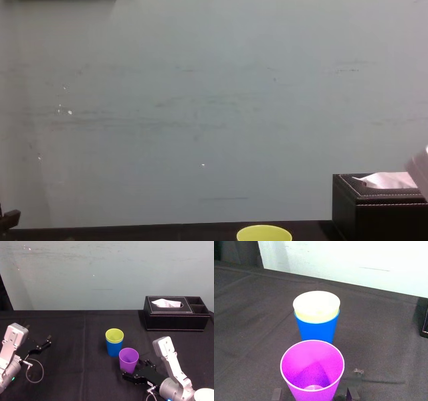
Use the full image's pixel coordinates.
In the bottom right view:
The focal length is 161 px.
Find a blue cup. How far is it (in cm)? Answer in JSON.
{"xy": [317, 328], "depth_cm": 20.9}
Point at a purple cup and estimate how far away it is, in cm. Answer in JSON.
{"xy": [313, 375], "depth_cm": 21.6}
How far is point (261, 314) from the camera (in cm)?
37.5
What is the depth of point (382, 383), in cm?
22.7
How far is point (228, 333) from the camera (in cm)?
33.3
